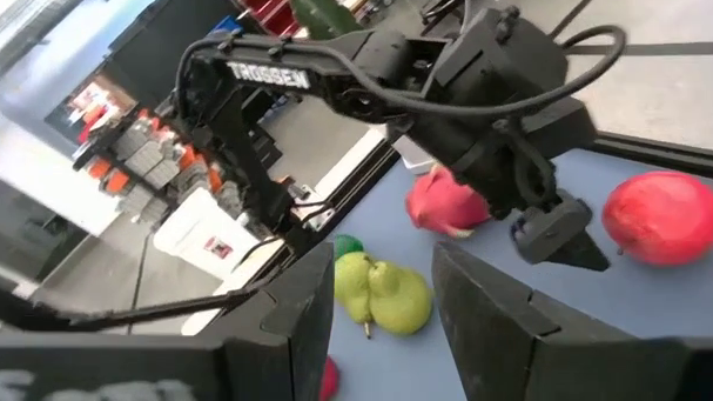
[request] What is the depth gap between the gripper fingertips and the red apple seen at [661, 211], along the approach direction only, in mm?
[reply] 193 mm.
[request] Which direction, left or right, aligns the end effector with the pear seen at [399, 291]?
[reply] Right.
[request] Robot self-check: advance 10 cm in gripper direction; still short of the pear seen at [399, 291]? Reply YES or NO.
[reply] YES.
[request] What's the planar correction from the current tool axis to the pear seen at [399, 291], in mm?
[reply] Right: 52 mm and down: 210 mm.
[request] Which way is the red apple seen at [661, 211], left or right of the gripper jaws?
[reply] Right.
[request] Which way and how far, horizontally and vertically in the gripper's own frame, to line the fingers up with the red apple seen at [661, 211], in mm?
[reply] Right: 253 mm and down: 69 mm.
